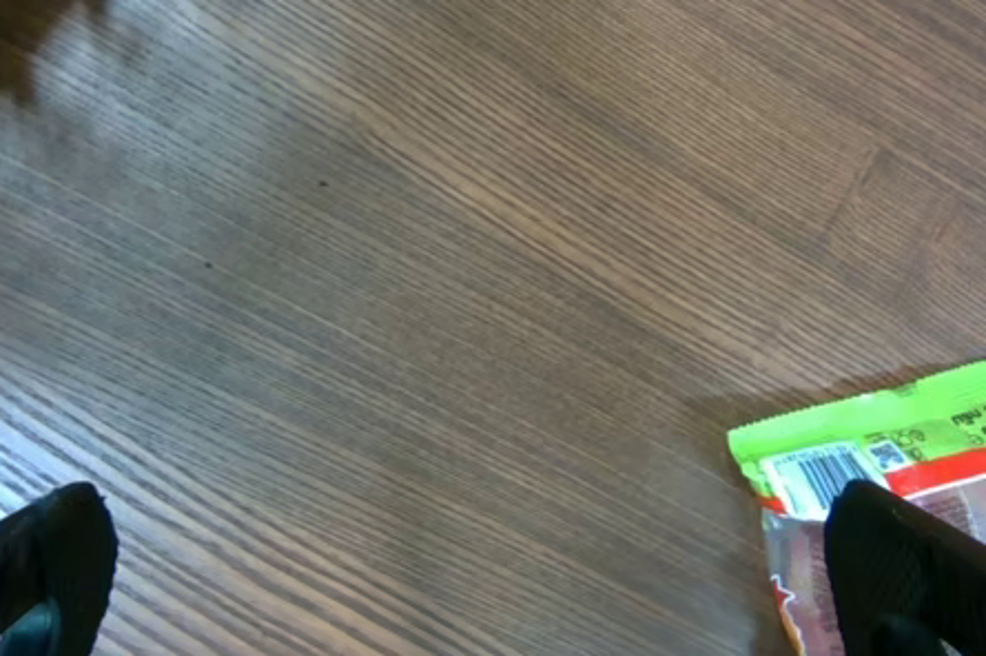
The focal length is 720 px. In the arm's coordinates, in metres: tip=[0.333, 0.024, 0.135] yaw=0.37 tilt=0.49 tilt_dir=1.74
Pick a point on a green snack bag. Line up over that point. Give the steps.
Green snack bag: at (971, 439)
Where the gripper would land: (425, 378)
Error right in the image ≈ 0.201 m
Error up in the image ≈ -0.024 m
Image right, in the arm's axes = (cos(yaw), sin(yaw)) = (cos(0.37), sin(0.37)) = (0.932, 0.362)
Image up, in the arm's axes = (-sin(yaw), cos(yaw)) = (-0.362, 0.932)
Move = error right × image right + error up × image up = 0.201 × (0.932, 0.362) + (-0.024) × (-0.362, 0.932) = (0.196, 0.050) m
New position = tip + move = (0.333, 0.024) + (0.196, 0.050) = (0.529, 0.074) m
Length of the move = √(0.196² + 0.050²) = 0.202 m
Lined up before the move (within 0.02 m)? 0.202 ≥ 0.02, so no
